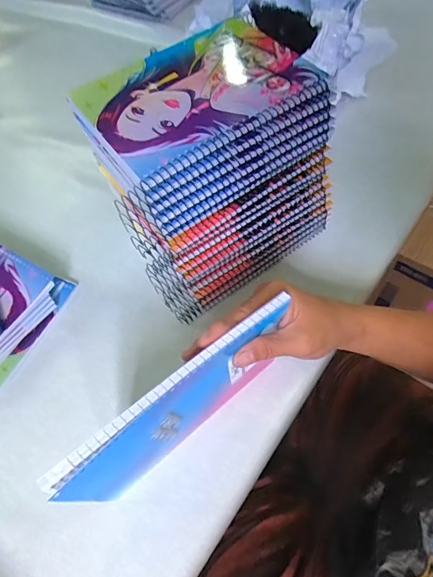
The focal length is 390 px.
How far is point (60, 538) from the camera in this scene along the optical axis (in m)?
0.336

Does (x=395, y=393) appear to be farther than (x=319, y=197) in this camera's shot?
Yes

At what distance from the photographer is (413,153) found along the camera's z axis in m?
0.548

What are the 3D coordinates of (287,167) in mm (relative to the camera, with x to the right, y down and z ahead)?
(68, -117, 372)

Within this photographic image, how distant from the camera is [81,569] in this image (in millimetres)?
324

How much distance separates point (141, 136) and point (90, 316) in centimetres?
21.8

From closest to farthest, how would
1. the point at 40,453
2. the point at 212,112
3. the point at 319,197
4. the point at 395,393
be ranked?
the point at 212,112 → the point at 40,453 → the point at 319,197 → the point at 395,393

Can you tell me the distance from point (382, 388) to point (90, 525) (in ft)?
1.191

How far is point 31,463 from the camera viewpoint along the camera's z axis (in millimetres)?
369

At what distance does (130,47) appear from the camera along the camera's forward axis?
2.428 ft

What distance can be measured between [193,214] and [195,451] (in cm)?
21.8

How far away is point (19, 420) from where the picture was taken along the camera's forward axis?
0.391 meters

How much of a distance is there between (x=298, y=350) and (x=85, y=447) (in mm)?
163

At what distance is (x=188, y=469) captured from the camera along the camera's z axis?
0.353m

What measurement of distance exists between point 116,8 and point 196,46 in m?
0.559

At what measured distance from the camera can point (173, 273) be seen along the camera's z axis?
374 mm

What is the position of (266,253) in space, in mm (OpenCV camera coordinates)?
(57, -39, 435)

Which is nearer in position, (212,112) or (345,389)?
(212,112)

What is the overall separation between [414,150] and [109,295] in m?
0.462

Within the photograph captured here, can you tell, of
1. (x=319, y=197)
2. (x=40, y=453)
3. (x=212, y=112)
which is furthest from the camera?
(x=319, y=197)

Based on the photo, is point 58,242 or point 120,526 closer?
point 120,526

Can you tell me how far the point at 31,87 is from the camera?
758 millimetres

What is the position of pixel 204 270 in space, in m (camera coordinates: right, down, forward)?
(-0.012, -0.018, 0.393)
